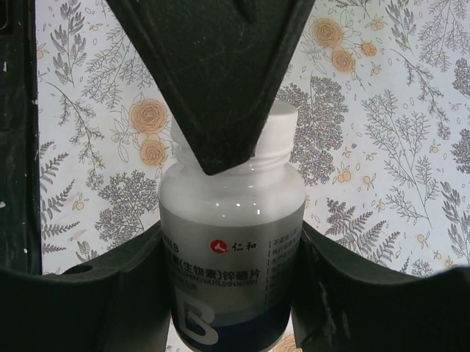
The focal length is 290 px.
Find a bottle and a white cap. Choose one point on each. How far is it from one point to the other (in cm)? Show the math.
Bottle: pixel (232, 223), depth ≈ 8.1 cm
White cap: pixel (276, 138), depth ≈ 8.0 cm
Difference across the image ≈ 2.6 cm
Depth difference = 8.1 - 8.0 = 0.1 cm
Total distance = √(difference across the image² + depth difference²) = √(2.6² + 0.1²) = 2.6 cm
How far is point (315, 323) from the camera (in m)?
0.09
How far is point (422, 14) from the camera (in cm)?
36.9
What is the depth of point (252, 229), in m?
0.08
